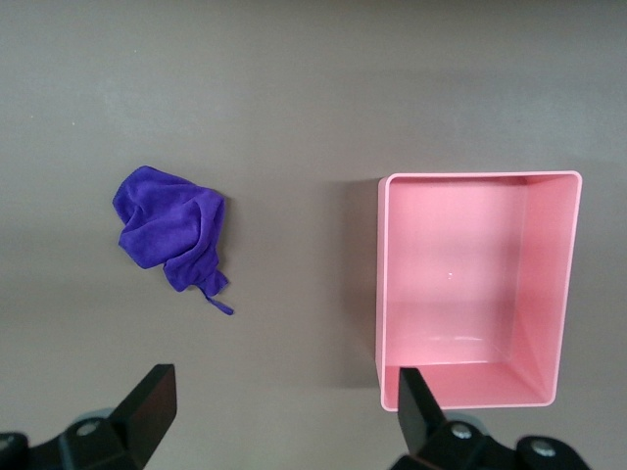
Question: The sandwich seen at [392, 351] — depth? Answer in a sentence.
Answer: I don't see the sandwich anywhere in the frame.

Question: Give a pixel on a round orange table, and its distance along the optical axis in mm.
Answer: I can't spot any round orange table.

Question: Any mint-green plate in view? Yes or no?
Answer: No

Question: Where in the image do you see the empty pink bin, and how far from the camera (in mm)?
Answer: [380, 275], 526 millimetres

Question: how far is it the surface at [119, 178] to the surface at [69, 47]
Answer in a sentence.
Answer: They're about 183 millimetres apart.

